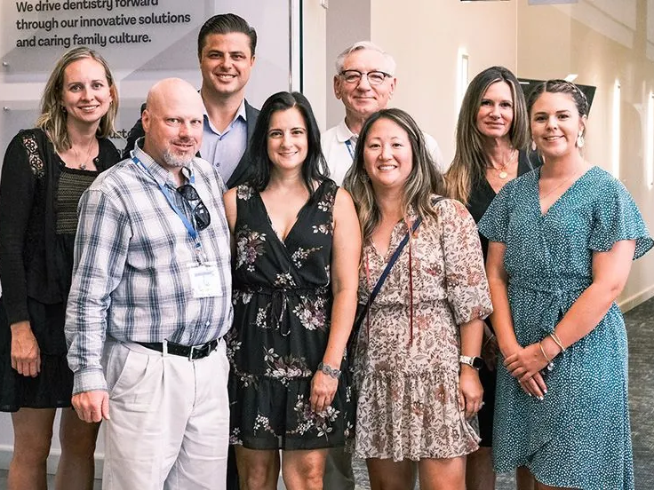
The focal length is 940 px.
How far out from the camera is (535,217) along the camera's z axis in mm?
3154

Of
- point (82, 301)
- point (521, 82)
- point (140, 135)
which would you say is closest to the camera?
point (82, 301)

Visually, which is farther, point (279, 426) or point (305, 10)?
point (305, 10)

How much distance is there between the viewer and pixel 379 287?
123 inches

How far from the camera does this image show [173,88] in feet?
9.73

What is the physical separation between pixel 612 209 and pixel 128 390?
1.65m

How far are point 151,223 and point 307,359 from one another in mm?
678

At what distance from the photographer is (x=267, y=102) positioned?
3167 mm

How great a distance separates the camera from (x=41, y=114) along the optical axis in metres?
3.46

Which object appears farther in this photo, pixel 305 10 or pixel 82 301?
pixel 305 10

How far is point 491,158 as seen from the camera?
357 cm

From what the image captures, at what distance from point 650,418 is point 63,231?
284 centimetres

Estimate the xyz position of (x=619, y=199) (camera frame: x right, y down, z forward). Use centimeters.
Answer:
(94, -15, 304)

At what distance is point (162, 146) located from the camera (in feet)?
9.69

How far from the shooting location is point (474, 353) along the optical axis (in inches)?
124

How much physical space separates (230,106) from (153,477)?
1446 mm

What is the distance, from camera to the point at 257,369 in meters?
3.09

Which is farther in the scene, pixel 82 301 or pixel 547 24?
pixel 547 24

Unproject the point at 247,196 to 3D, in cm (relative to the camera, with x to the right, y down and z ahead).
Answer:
(-27, -16, 317)

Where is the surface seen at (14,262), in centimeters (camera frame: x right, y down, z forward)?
(-111, 6, 334)

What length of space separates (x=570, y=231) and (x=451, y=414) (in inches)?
28.0

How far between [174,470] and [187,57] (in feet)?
7.07

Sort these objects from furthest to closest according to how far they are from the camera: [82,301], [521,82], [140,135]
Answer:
[521,82] > [140,135] > [82,301]
